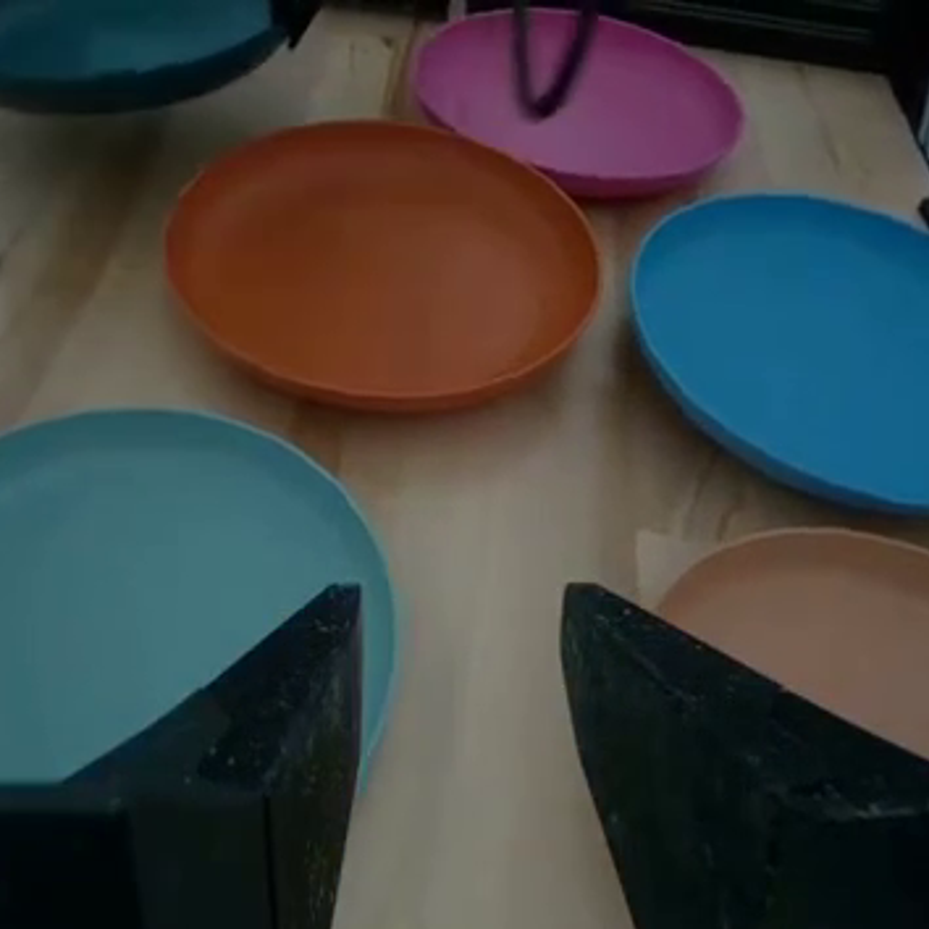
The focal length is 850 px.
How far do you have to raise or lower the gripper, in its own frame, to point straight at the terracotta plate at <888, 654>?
Down by 11.3 cm.
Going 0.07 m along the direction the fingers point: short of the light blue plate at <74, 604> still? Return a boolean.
True
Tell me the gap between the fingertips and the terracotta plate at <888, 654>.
27.4 cm.
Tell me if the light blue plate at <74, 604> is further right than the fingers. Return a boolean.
False
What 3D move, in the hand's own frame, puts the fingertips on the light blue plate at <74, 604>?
Left by 12.3 cm; down by 8.6 cm; forward by 16.8 cm.
